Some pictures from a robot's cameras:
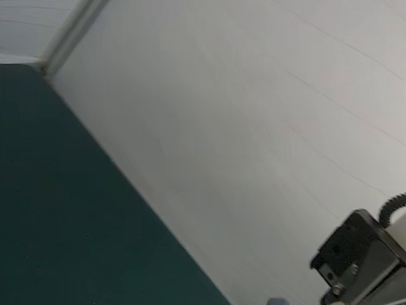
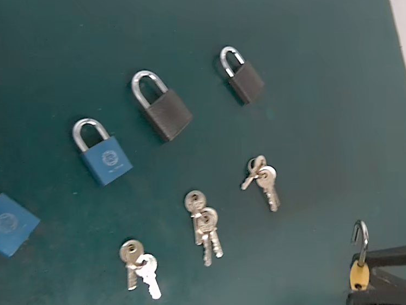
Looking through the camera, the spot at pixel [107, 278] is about 10.0 inches away.
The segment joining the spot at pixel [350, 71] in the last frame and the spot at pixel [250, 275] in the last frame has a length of 12.6 inches.
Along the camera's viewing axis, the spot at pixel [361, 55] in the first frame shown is 25.7 inches out.
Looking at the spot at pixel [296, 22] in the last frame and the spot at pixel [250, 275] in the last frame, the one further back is the spot at pixel [296, 22] in the last frame.
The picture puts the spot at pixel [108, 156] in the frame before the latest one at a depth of 33.2 inches.
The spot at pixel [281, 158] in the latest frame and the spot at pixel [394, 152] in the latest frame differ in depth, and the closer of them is the spot at pixel [281, 158] in the latest frame.
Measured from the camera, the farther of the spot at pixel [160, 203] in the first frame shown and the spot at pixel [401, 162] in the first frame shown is the spot at pixel [160, 203] in the first frame shown.
